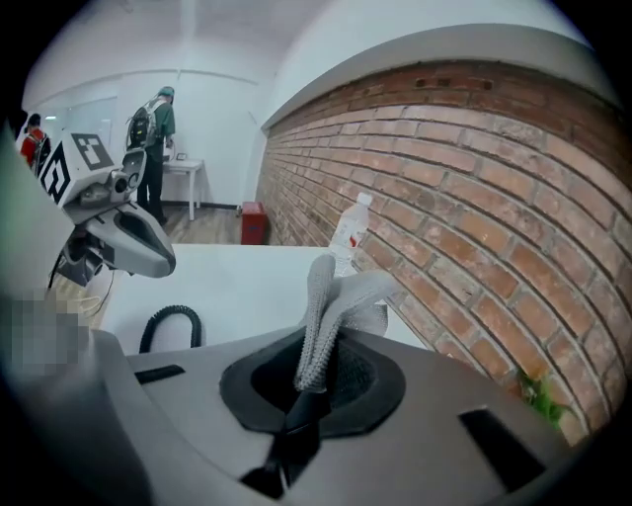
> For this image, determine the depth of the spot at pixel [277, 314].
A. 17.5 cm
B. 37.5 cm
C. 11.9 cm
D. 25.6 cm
D
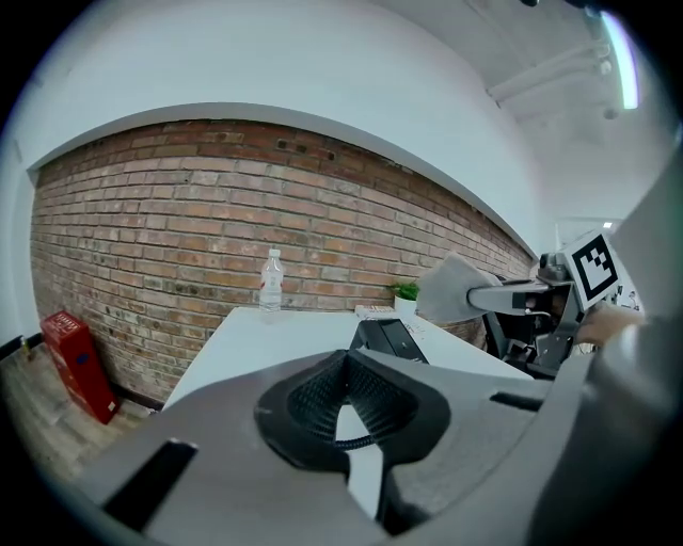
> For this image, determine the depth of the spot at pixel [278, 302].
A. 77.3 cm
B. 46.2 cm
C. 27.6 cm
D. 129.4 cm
B
